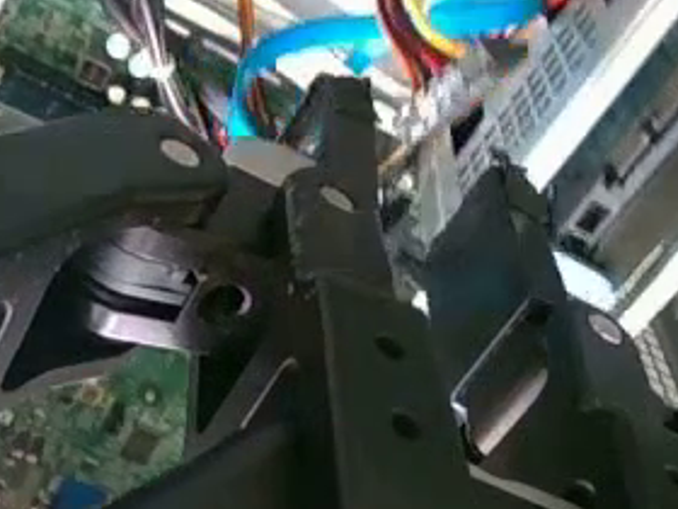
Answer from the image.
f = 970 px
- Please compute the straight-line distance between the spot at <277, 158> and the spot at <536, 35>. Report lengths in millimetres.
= 150
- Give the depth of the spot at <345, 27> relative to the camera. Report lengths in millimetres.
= 234
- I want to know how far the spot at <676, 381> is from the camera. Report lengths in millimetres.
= 290
